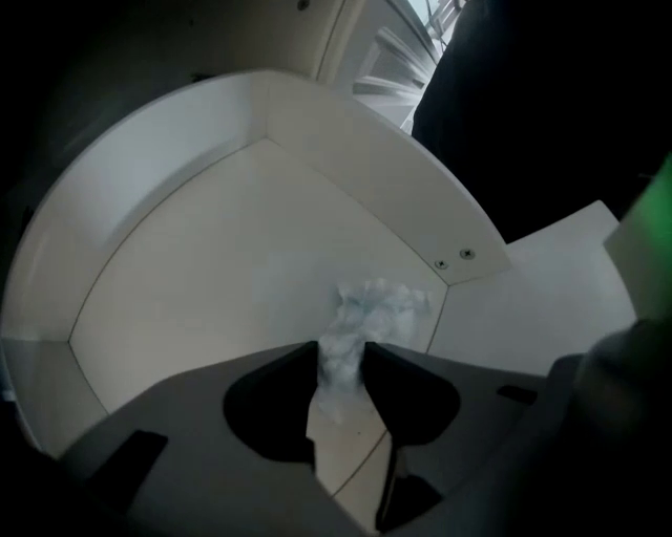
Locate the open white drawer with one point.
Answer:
(210,273)

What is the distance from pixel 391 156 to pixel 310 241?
0.091 m

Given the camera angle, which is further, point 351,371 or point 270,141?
point 270,141

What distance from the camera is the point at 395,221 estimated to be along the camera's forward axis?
0.481ft

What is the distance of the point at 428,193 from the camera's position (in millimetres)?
109

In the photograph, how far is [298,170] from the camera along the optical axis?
0.135 metres

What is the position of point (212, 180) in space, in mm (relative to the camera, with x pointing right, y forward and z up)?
(-106, 103, 74)

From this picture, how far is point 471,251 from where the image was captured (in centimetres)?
12.3

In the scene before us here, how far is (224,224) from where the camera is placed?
0.343 feet

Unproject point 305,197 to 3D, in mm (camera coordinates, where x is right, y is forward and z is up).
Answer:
(-29, 131, 62)

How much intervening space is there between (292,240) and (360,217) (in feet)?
0.225

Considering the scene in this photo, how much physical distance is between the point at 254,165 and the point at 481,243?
21.8 cm

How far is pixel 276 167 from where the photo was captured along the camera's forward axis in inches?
5.05

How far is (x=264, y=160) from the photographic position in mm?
125

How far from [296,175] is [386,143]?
0.274 feet

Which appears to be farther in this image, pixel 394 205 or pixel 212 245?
pixel 394 205

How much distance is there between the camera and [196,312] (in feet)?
0.278

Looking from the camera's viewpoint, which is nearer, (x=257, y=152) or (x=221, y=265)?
(x=221, y=265)
